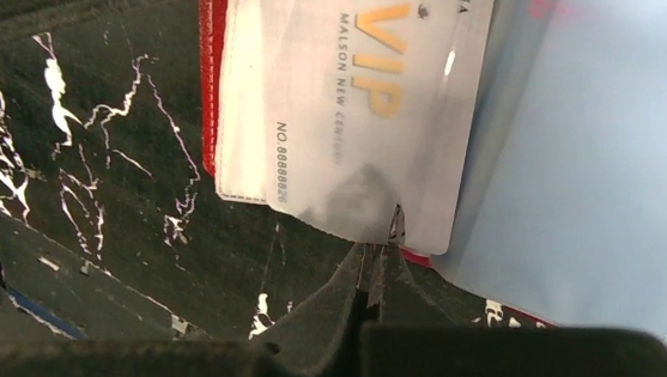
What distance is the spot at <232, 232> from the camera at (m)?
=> 0.190 m.
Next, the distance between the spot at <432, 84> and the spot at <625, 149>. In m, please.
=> 0.044 m.
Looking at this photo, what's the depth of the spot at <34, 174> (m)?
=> 0.232 m.
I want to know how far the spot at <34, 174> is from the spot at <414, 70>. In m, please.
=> 0.184 m.
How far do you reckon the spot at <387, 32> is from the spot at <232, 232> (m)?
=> 0.102 m.
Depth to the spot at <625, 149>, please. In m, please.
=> 0.102 m.
